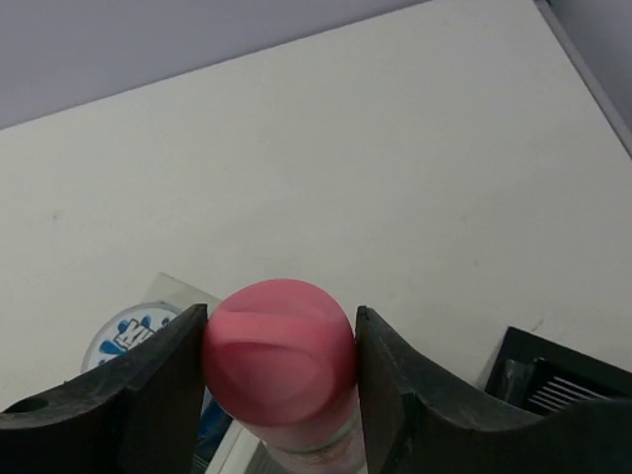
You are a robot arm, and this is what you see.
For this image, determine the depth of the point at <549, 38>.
48.4 centimetres
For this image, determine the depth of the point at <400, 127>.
46.7 centimetres
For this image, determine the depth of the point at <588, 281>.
37.3 centimetres
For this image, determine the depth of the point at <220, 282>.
42.5 centimetres
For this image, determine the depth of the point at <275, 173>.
46.8 centimetres
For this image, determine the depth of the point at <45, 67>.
51.5 centimetres
